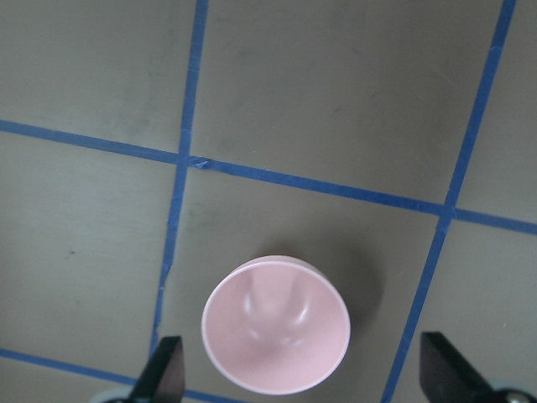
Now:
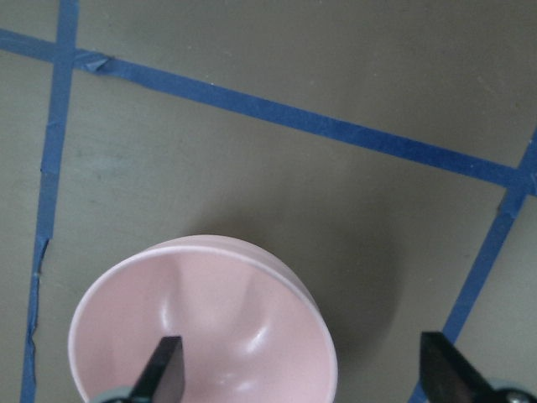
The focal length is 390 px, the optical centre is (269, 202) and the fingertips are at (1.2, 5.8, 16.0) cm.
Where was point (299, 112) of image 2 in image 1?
[317, 182]
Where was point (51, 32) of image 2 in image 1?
[176, 148]
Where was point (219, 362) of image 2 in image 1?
[279, 332]
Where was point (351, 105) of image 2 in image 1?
[347, 176]
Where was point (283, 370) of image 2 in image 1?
[318, 332]
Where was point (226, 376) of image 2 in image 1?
[284, 340]
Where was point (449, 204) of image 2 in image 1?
[407, 227]
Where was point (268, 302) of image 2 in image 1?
[307, 292]
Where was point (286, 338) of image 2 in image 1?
[319, 312]
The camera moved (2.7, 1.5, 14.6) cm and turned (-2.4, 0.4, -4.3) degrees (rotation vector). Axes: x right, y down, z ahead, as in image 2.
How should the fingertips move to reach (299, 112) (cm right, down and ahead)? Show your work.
Same point in image 1: (317, 182)
Lens distortion: small
Corrected for the turn = (317, 182) rotated by (2.4, -0.4, 4.3) degrees = (316, 169)
Parallax in y = 169 - 112 = 57 px
Pixels from centre = 169 - 202 = -33 px
Depth = (focal length * move down - pixels from centre * move ahead) / parallax = (390 * 1.5 - (-33) * 14.6) / 57 = (585 - (-481.8)) / 57 = 1066.8 / 57 = 18.7 cm
Right of the camera = (x - centre x) * depth / focal length = (299 - 269) * 18.7 / 390 = 1.4 cm
Down from the camera = (y - centre y) * depth / focal length = (112 - 202) * 18.7 / 390 = -4.3 cm
Offset = (right, down, depth) - fingertips = (1.4, -4.3, 18.7) - (1.2, 5.8, 16.0) = (0.2, -10.1, 2.7) cm
Between the fingers? no
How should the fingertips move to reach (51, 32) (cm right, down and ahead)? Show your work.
Same point in image 1: (176, 148)
Lens distortion: small
Corrected for the turn = (176, 148) rotated by (2.4, -0.4, 4.3) degrees = (177, 124)
Parallax in x = 177 - 51 = 126 px
Pixels from centre = 177 - 269 = -92 px
Depth = (focal length * move right - pixels from centre * move ahead) / parallax = (390 * 2.7 - (-92) * 14.6) / 126 = (1053 - (-1343.2)) / 126 = 2396.2 / 126 = 19.0 cm
Right of the camera = (x - centre x) * depth / focal length = (51 - 269) * 19.0 / 390 = -10.6 cm
Down from the camera = (y - centre y) * depth / focal length = (32 - 202) * 19.0 / 390 = -8.3 cm
Offset = (right, down, depth) - fingertips = (-10.6, -8.3, 19.0) - (1.2, 5.8, 16.0) = (-11.8, -14.1, 3.0) cm
Between the fingers? no
